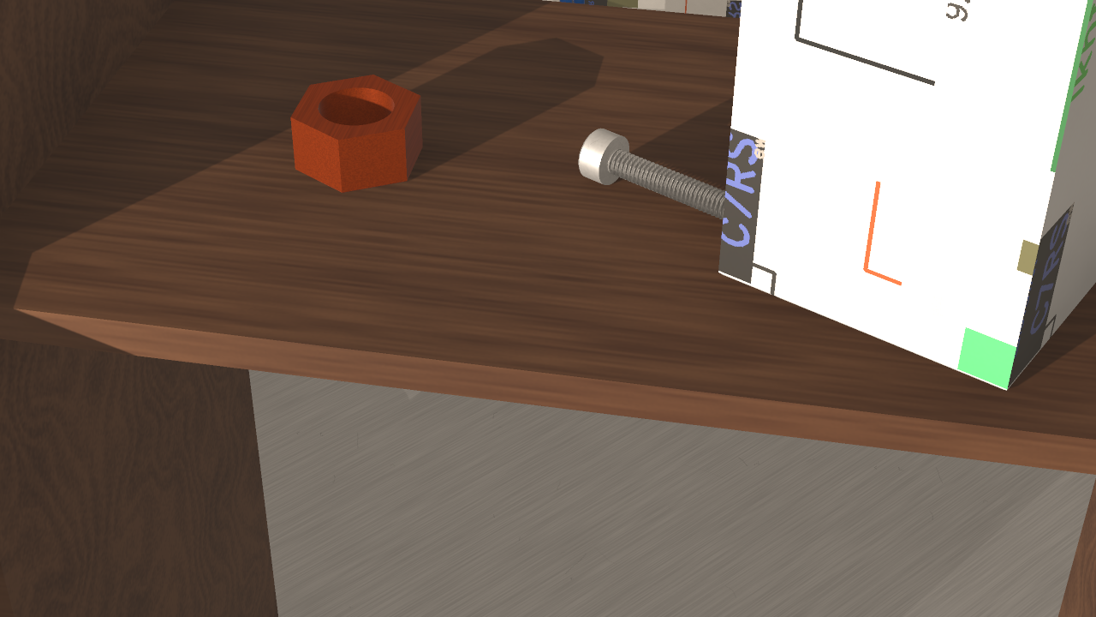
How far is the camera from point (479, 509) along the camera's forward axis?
27.06 inches

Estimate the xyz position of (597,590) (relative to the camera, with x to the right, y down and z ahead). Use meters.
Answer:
(0.019, 0.108, 0.652)

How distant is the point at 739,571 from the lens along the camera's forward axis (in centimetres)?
66.1

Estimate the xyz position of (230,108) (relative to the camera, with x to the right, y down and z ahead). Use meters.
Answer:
(-0.075, -0.047, 0.400)

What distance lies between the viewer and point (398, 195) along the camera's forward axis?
1.215 feet

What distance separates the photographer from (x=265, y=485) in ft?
2.288

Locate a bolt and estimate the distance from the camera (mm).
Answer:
(617, 161), 369 mm

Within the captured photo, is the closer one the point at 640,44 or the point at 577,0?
the point at 640,44

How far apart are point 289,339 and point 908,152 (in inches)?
4.81

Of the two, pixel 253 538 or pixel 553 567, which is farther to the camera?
pixel 553 567

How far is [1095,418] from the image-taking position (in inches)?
12.28

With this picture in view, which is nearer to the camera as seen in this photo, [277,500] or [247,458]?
[247,458]

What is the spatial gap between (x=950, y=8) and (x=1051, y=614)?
414mm

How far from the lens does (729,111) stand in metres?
0.401

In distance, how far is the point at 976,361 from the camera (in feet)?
1.043

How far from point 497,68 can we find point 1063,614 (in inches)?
10.35

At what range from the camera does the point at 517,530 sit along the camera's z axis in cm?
67.8

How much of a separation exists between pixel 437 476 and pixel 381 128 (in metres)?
0.354
